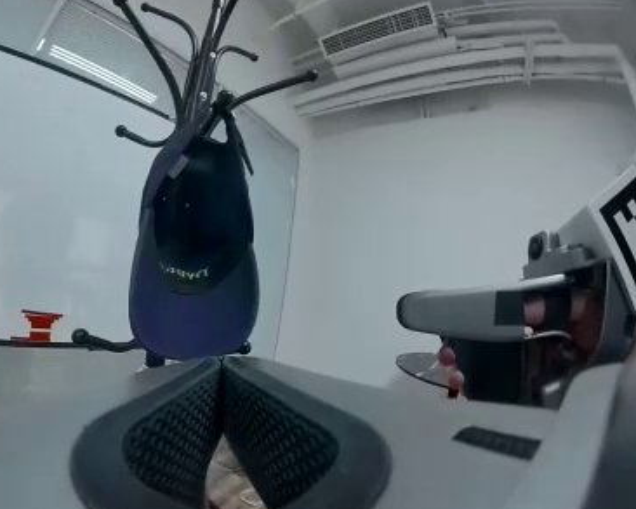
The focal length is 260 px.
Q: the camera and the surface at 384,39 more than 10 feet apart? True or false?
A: false
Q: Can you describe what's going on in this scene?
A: A dark blue cap hangs from a black, multi-armed coat stand in a white room with pipes and a vent near the ceiling. Dark gripper jaws reach in from the bottom, and on the right a hand is partly visible around another grey and black device. A small red object sits off to the left.
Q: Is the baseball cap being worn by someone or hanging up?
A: Hanging up
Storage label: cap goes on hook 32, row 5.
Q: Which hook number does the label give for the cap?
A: The label says the cap goes on hook 32.
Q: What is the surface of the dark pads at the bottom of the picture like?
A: The dark pads have a textured patch of small raised bumps on their inner faces.
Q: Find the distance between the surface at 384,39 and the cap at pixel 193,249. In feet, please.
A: 7.6
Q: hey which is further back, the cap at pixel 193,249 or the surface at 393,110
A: surface at 393,110
